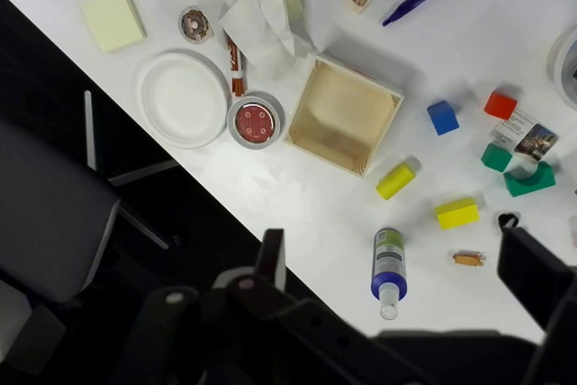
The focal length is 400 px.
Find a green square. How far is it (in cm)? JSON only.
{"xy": [497, 157], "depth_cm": 57.6}
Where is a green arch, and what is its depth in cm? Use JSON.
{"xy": [534, 184], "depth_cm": 58.1}
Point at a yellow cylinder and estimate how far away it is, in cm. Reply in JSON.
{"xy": [396, 180], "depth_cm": 62.0}
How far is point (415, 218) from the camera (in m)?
0.67
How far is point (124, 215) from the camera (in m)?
1.54
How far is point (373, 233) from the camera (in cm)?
69.5
